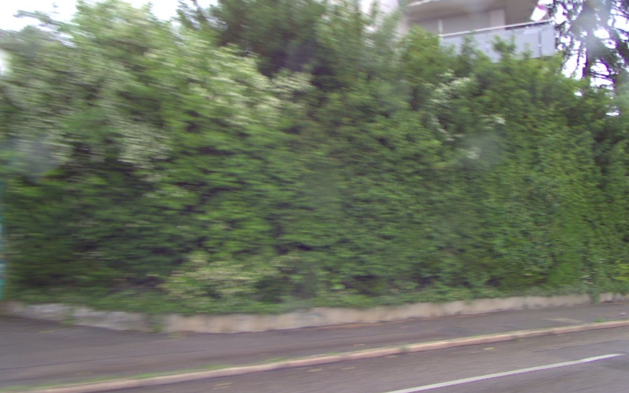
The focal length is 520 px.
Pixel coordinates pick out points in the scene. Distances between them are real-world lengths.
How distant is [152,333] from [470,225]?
23.6 ft

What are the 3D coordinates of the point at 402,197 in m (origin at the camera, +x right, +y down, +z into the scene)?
(1.75, 0.03, 10.51)

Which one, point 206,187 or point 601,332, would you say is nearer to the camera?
point 206,187

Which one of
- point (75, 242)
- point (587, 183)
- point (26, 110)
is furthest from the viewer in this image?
point (587, 183)

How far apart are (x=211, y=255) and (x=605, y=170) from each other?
11126 mm

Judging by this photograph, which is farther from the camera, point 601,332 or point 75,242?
point 601,332

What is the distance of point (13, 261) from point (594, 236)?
13954 millimetres

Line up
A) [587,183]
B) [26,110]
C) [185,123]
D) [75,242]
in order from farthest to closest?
[587,183], [185,123], [75,242], [26,110]

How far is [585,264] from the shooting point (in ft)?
45.9

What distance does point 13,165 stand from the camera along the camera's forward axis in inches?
326

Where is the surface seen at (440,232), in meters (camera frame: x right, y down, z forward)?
(2.67, 0.75, 11.10)

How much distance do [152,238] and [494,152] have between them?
7977 mm

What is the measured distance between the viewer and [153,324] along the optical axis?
8.14 metres

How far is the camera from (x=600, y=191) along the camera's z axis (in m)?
14.5

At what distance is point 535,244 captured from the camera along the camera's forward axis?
12633mm

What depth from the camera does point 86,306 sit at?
839 cm

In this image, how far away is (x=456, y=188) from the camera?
1149cm

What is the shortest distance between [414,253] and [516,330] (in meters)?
2.39

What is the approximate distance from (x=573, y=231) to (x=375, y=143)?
6.60 metres

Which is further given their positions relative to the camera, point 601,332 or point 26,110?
point 601,332

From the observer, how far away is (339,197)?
9865 mm

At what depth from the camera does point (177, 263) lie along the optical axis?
851 cm

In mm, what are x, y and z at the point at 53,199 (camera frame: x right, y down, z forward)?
(-4340, 48, 8415)
